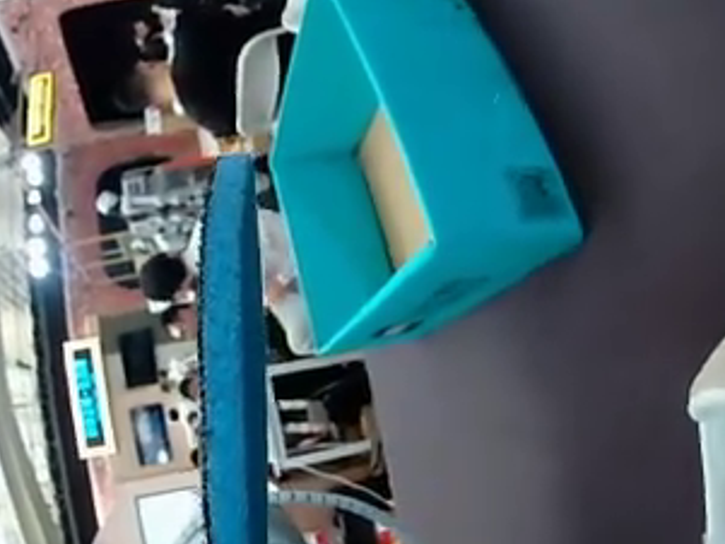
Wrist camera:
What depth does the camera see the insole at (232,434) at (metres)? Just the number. 0.073
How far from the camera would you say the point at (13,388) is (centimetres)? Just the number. 570.7
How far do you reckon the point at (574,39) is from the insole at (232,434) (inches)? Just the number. 15.3
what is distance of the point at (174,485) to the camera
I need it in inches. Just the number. 238.8
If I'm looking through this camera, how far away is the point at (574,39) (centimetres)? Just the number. 34.1
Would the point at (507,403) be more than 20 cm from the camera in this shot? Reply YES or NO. YES.
